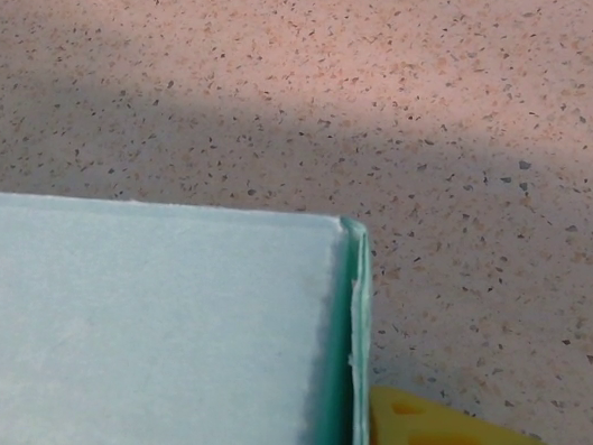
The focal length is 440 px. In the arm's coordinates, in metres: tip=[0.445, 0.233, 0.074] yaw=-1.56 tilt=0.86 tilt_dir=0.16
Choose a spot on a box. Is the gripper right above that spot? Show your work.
Box: at (176, 397)
Spot straight below the gripper: (374, 413)
Error right in the picture ~ -0.012 m
Error up in the picture ~ 0.000 m
Picture right, in the arm's axes = (cos(yaw), sin(yaw)) = (cos(-1.56), sin(-1.56)) = (0.011, -1.000)
Picture up, in the arm's axes = (-sin(yaw), cos(yaw)) = (1.000, 0.011)
Move = error right * picture right + error up * picture up = -0.012 * (0.011, -1.000) + 0.000 * (1.000, 0.011) = (0.000, 0.012) m
Target = tip + move = (0.445, 0.233) + (0.000, 0.012) = (0.445, 0.245) m
Length of the move = sqrt(0.000**2 + 0.012**2) = 0.012 m
Lined up (within 0.02 m)? 0.012 < 0.02, so yes
